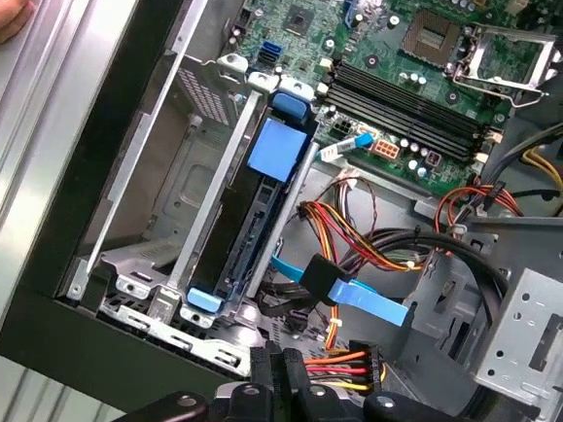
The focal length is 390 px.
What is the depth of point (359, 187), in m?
0.34
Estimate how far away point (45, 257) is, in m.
0.18
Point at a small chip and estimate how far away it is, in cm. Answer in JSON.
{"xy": [298, 21], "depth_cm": 32.8}
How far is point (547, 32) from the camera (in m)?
0.32
